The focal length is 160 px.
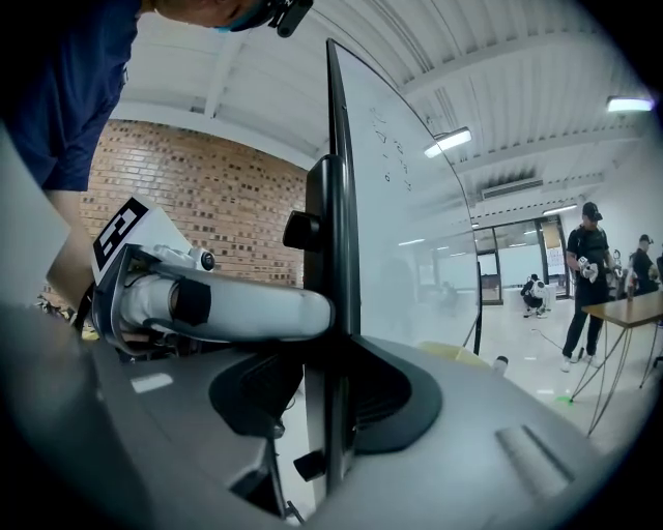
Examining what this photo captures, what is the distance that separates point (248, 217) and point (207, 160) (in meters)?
0.596

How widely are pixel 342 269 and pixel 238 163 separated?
1.547 meters

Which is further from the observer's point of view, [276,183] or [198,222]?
[276,183]

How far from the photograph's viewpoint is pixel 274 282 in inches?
49.27

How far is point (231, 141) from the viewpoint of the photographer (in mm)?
1050

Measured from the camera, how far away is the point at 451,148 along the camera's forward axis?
1.498m

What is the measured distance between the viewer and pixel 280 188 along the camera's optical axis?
4.488ft

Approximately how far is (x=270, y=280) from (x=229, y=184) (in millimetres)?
853

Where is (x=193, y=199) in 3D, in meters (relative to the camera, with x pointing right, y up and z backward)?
(-1.000, 0.446, -0.865)

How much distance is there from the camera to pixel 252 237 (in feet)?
3.810

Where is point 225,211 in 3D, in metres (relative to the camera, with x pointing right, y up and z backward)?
(-0.809, 0.375, -1.026)

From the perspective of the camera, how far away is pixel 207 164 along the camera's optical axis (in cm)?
92.4

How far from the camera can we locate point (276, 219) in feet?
4.326

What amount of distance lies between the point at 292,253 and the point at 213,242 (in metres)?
0.660

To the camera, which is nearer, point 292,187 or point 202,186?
point 202,186

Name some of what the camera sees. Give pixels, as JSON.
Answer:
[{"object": "board", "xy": [337, 186]}]

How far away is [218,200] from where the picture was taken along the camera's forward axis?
99.0 cm

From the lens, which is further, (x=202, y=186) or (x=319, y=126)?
(x=319, y=126)
